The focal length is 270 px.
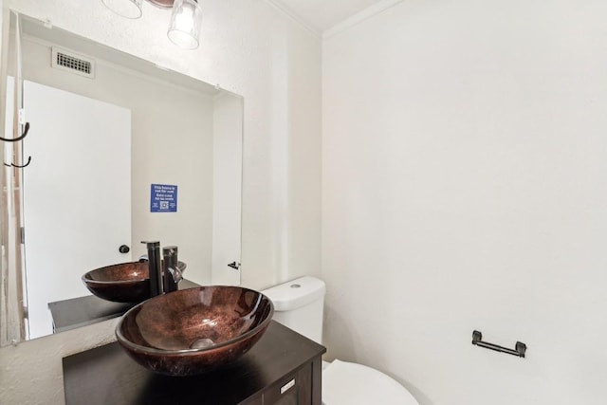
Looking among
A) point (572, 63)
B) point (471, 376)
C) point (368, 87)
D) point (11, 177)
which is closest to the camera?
point (11, 177)

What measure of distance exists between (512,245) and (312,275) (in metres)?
1.03

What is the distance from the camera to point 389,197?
1.43 m

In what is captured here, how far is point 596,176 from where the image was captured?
945mm

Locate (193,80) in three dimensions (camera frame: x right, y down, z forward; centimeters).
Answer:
(-45, -50, 109)

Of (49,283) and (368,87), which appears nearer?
(49,283)

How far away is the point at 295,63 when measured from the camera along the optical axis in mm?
1534

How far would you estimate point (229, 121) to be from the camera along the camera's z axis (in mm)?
1242

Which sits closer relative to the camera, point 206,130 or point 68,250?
point 68,250

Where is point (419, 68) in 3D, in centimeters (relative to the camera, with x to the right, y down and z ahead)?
(58, -67, 133)

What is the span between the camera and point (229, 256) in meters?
1.25

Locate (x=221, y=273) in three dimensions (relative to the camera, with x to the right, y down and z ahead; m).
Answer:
(-0.38, 0.33, 1.23)

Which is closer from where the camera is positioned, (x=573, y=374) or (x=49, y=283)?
(x=49, y=283)

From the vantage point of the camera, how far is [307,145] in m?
1.62

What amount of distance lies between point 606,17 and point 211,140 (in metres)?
1.54

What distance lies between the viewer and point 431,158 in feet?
4.27

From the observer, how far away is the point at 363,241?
1.53 meters

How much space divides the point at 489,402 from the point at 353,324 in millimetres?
682

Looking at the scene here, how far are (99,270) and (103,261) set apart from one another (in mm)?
32

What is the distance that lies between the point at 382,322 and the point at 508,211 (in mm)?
826

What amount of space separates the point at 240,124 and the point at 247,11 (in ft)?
1.79

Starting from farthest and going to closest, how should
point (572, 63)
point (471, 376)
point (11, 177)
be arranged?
point (471, 376), point (572, 63), point (11, 177)

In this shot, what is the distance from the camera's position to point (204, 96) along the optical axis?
1152 millimetres
